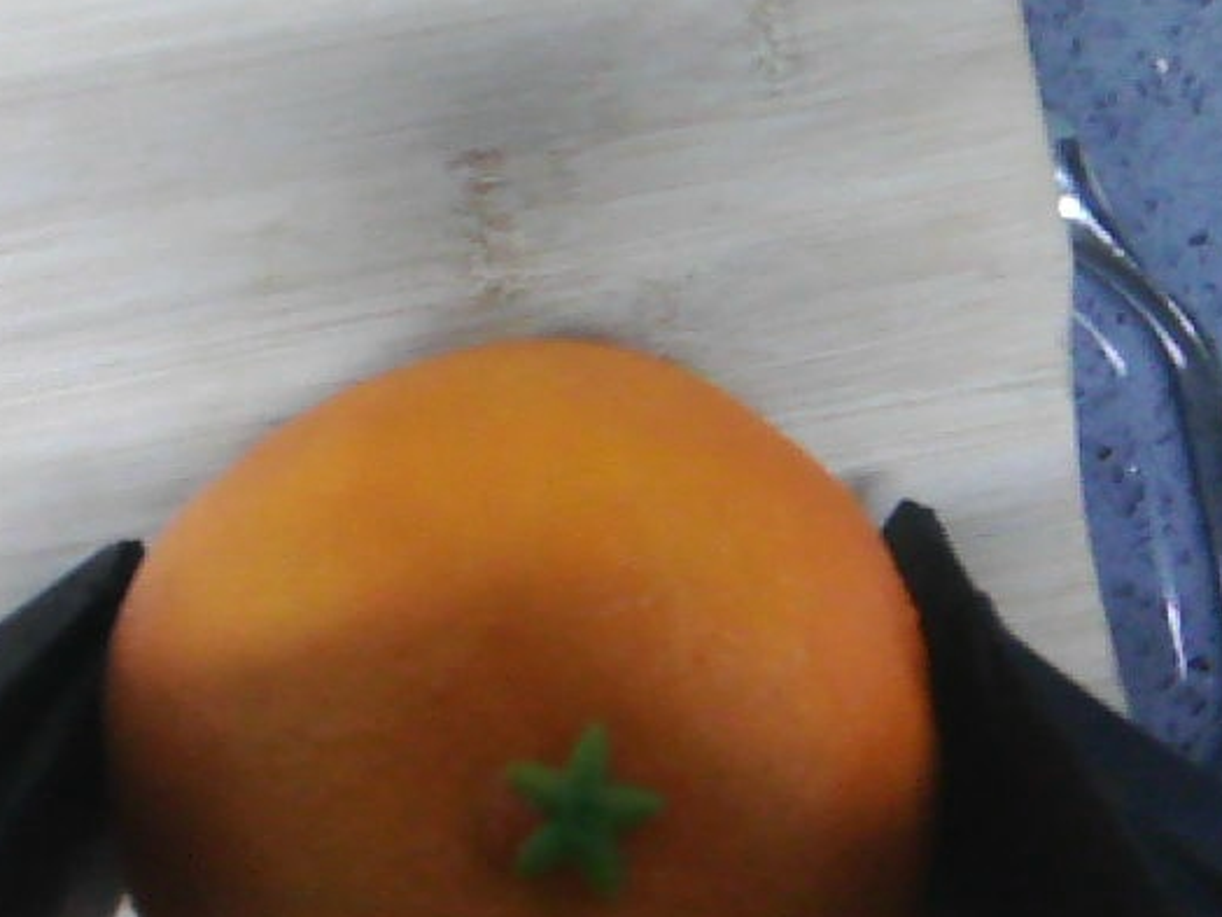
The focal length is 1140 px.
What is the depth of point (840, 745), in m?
0.085
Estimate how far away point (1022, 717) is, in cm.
8.4
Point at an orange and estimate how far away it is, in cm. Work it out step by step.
Pixel: (514, 547)
Endpoints: (110, 672), (924, 672)
Apparent size = 924 - 110 = 814 px
True size: about 6.6 cm
Distance = focal length * true size / apparent size = 1140 * 6.6 / 814 = 9.2 cm
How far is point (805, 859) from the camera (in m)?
0.081
